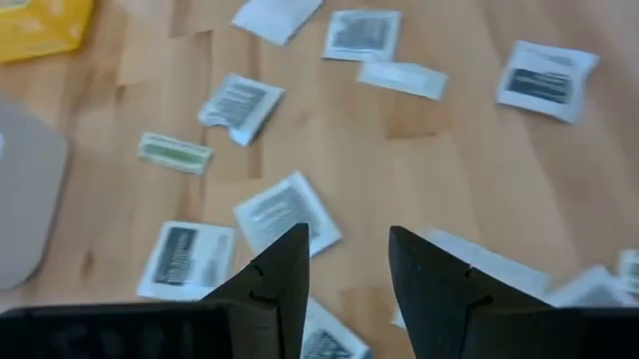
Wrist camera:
sideways alignment to the printed white packet at x=285, y=211:
3 cm to the left
the printed white packet at x=285, y=211 distance from viewpoint:
21 cm
